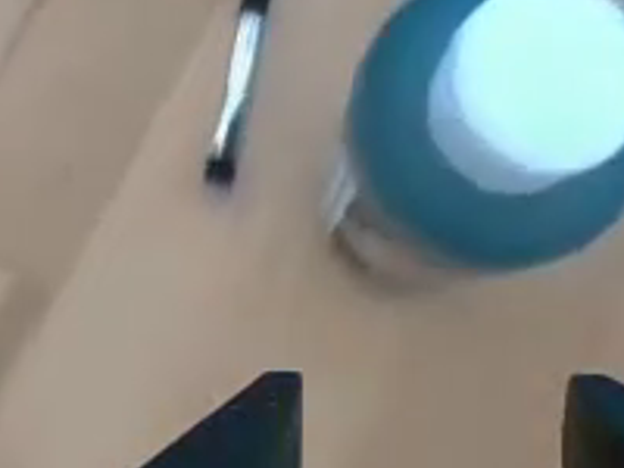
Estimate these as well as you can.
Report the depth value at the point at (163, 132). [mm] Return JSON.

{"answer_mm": 296}

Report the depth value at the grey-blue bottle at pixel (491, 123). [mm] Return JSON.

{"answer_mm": 133}

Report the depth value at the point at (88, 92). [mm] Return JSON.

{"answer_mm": 297}

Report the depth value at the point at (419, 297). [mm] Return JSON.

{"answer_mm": 294}

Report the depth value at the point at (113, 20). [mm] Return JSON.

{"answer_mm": 299}

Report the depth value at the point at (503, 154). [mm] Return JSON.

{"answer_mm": 134}

